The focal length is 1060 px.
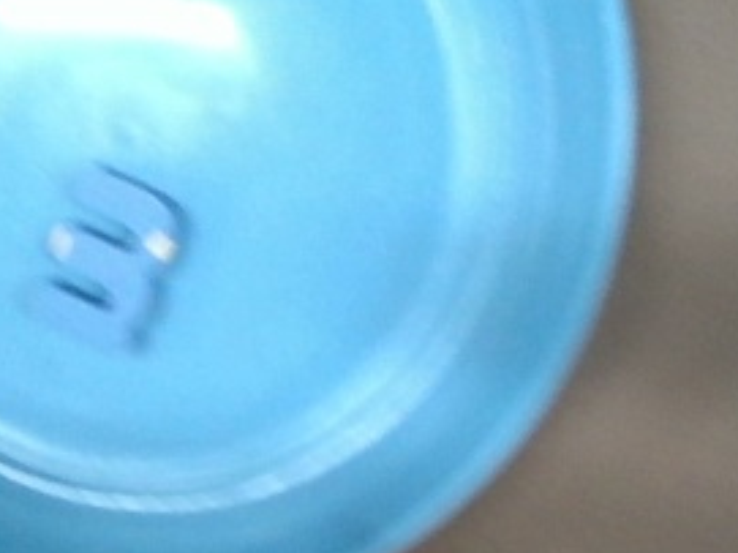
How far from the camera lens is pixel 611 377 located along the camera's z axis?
0.230 meters

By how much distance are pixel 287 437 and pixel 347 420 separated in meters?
0.014

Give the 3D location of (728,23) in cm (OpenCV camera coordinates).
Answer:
(6.9, -4.9, 21.9)

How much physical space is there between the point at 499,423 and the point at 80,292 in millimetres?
93

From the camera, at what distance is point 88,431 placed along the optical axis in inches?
9.10

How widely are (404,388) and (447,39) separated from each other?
0.071 meters

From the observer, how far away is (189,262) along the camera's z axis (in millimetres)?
225

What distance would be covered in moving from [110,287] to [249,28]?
61 mm

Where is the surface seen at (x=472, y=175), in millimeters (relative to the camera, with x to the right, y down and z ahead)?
(20, -20, 217)

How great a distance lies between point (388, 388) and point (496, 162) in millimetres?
51

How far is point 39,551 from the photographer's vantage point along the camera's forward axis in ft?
0.734

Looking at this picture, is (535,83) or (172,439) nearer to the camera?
(535,83)

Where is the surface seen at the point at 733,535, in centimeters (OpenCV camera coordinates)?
(7.8, 5.6, 23.4)

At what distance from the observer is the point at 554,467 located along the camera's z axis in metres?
0.233

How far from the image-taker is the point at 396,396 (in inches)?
8.77

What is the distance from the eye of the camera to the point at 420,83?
217 millimetres

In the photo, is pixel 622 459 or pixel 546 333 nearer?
pixel 546 333

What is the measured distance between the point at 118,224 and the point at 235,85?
0.126 feet

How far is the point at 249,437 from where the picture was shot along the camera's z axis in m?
0.228

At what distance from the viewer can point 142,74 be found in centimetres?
22.1

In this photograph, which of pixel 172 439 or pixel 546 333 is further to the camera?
pixel 172 439
